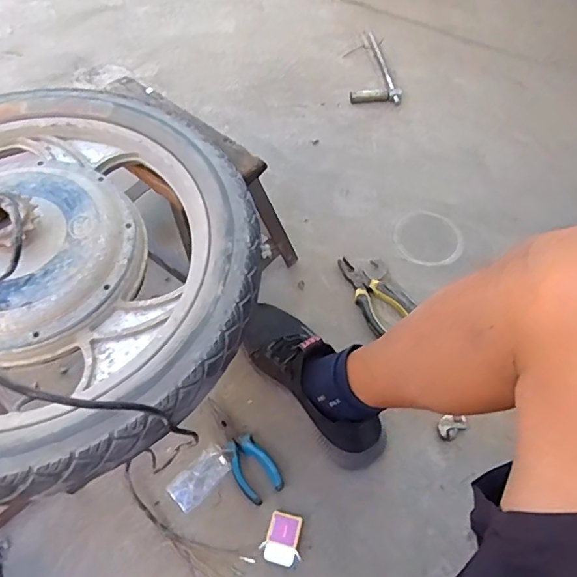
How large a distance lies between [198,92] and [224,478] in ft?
2.487

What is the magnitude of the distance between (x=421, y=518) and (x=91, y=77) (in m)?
1.024

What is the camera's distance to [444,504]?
0.683 m

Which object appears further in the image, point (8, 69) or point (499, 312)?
point (8, 69)

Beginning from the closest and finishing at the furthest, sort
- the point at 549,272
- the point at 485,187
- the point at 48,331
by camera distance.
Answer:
the point at 549,272 < the point at 48,331 < the point at 485,187

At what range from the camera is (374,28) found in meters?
1.096

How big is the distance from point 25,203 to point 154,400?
222 mm

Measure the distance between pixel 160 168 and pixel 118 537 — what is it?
474 millimetres

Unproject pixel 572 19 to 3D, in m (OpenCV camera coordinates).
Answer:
(0.603, -0.572, 1.064)

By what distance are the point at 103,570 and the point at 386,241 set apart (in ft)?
2.151

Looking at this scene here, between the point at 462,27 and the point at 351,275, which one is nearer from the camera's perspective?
the point at 351,275

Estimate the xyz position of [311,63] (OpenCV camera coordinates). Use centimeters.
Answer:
(5.0, -48.4, 107.6)

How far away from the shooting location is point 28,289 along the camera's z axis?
1.484ft

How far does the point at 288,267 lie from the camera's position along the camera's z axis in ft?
2.824

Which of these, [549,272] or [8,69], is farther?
[8,69]

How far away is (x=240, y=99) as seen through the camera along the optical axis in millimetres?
1023

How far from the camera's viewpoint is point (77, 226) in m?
0.485

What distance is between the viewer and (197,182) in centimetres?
54.0

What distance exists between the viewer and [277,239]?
80.3 centimetres

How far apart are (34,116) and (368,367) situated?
0.479m

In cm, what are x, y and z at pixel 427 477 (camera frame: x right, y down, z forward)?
(19.5, 26.5, 70.0)

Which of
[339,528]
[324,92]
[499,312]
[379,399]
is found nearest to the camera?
[499,312]

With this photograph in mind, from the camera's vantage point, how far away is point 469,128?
970 millimetres
